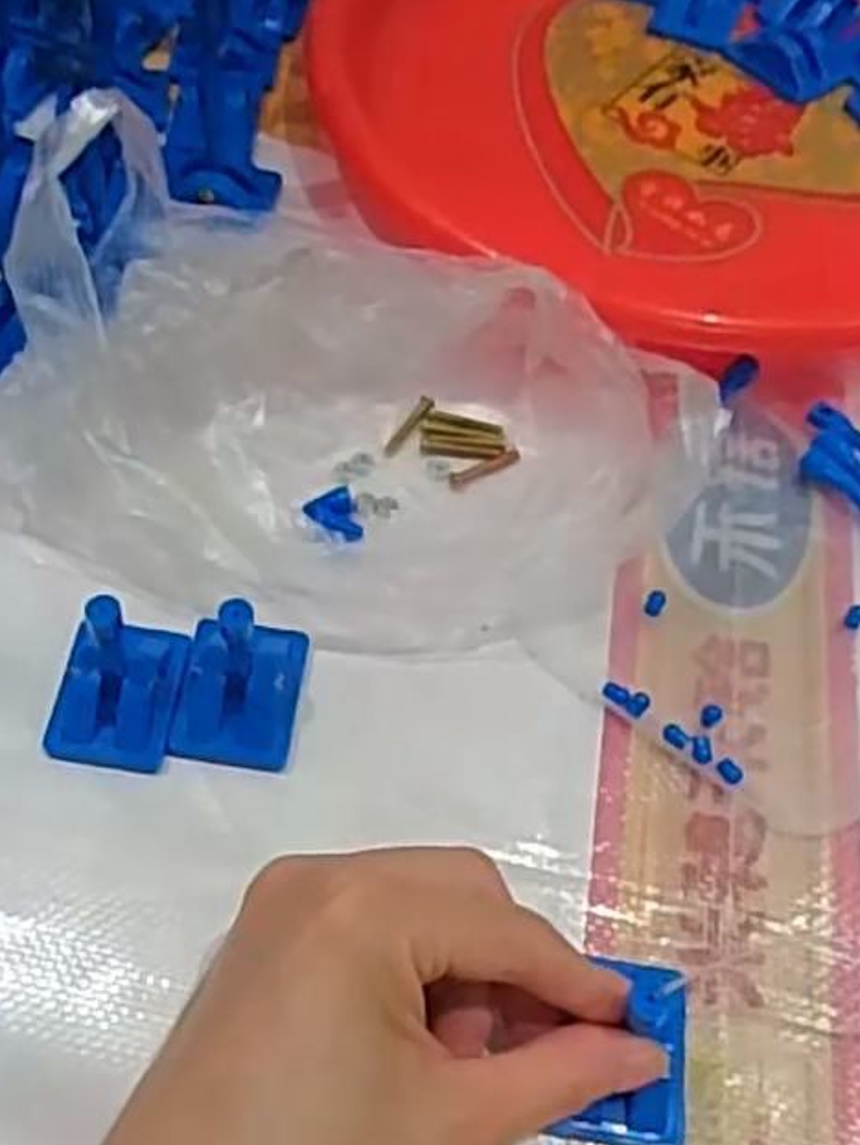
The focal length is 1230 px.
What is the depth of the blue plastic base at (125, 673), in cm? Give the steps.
Edges: (112, 596), (64, 763)
Actual size ≈ 4.8 cm
Size in pixels = sqrt((112 - 64)^2 + (763 - 596)^2) = 174 px
Distance from the camera = focal length * actual size / size in pixels = 1230 * 4.8 / 174 = 33.9 cm
